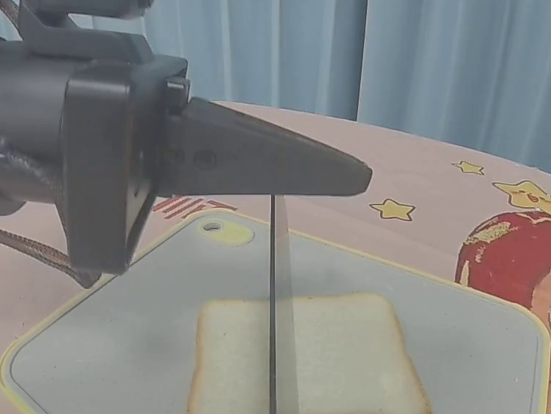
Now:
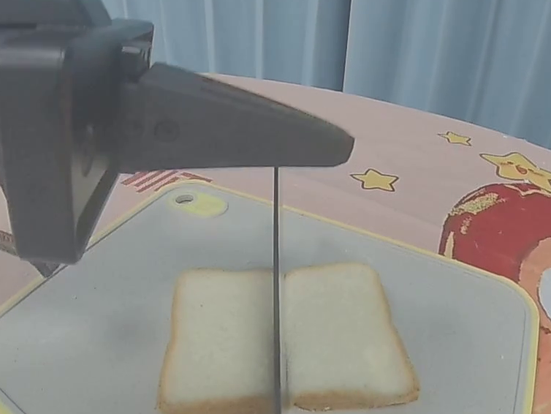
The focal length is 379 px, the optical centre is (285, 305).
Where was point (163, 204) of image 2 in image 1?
[191, 231]
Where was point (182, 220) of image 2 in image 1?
[210, 247]
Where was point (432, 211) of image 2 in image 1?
[448, 240]
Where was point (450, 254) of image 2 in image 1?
[465, 283]
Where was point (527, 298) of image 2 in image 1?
[539, 324]
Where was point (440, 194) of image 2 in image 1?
[455, 224]
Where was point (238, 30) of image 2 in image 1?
[255, 58]
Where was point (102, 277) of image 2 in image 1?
[135, 300]
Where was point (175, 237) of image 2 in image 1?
[204, 263]
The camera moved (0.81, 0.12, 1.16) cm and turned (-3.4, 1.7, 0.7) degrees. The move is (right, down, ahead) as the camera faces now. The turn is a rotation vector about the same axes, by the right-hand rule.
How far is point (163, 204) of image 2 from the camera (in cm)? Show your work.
In image 1: (191, 231)
Lens distortion: too large to triangulate
Depth by eye ≈ 25.6 cm
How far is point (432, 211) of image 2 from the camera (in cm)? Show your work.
In image 1: (448, 240)
Lens distortion: too large to triangulate
Depth by eye ≈ 26.0 cm
